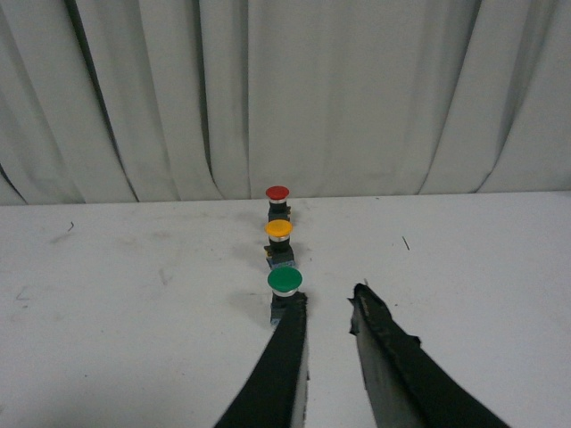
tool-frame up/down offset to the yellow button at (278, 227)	0.180 m down
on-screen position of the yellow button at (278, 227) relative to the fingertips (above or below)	Above
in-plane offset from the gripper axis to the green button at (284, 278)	0.011 m left, 0.179 m down
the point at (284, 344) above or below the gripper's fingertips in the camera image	Below
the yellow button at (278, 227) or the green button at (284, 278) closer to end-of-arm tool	The green button
